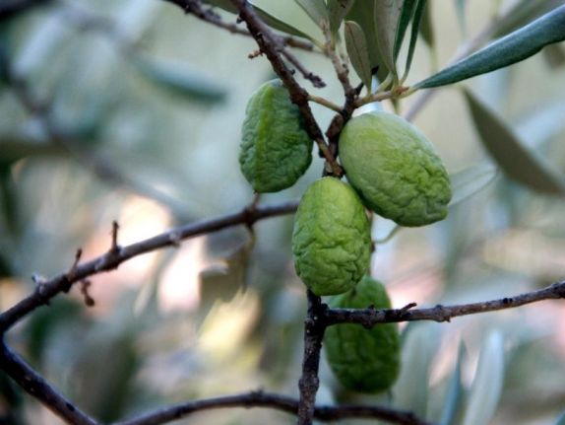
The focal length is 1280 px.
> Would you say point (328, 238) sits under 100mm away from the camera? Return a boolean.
False
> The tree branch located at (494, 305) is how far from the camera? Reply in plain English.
It's about 232mm away.
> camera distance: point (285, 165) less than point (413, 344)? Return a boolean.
True
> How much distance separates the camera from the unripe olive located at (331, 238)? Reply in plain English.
Approximately 227mm.
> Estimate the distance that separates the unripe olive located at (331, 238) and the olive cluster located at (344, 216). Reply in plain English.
It comes to 5mm.
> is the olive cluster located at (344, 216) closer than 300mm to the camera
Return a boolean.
True
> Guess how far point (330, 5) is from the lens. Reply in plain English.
242mm, roughly.
